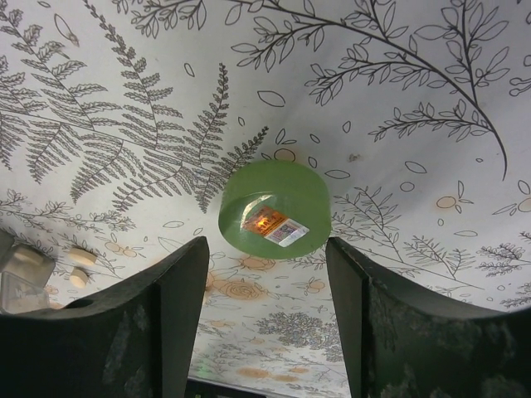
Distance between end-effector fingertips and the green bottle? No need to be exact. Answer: about 3 cm
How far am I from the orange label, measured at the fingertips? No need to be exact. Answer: about 2 cm
